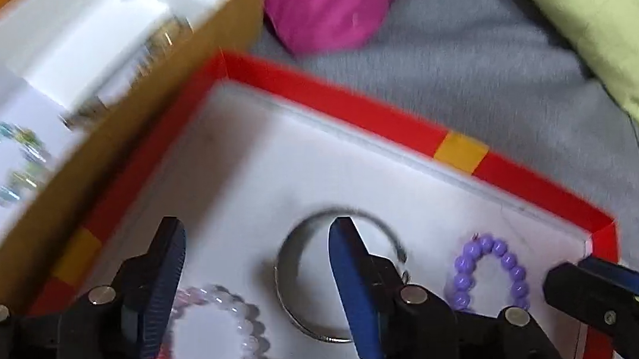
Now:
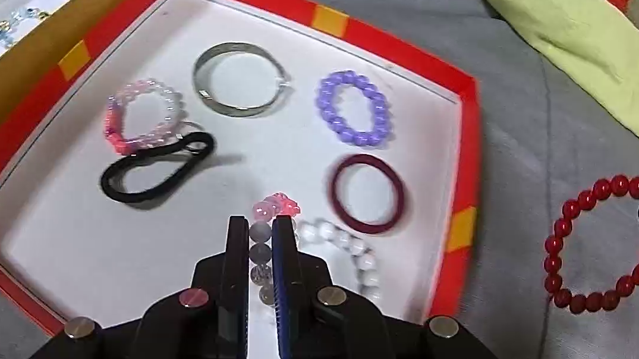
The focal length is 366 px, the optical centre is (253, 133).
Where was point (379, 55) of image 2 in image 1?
[515, 197]
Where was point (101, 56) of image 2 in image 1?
[119, 231]
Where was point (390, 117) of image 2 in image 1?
[526, 290]
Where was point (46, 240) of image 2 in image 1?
out of view
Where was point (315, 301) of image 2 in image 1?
on the gripper
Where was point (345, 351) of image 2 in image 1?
on the gripper
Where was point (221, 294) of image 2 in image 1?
on the gripper
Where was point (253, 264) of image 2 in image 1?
out of view
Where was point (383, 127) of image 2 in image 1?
hidden
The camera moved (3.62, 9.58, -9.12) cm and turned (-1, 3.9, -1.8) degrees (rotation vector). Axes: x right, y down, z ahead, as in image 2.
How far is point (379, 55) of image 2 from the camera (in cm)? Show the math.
Match in image 1: (515, 197)
Lens distortion: too large to triangulate
Depth ≈ 26.4 cm
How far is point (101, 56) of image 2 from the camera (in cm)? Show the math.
Match in image 1: (119, 231)
Lens distortion: too large to triangulate
Depth ≈ 24.3 cm
